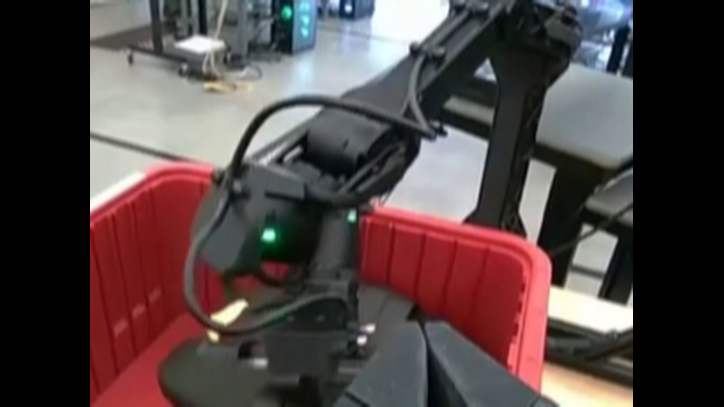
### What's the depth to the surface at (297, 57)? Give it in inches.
204.9 inches

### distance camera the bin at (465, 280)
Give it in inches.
22.8 inches

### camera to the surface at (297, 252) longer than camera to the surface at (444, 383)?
yes

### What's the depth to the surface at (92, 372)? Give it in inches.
23.0 inches

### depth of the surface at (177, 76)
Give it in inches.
175.4 inches

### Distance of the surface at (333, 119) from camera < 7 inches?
no

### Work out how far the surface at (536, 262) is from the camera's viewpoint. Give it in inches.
21.0 inches

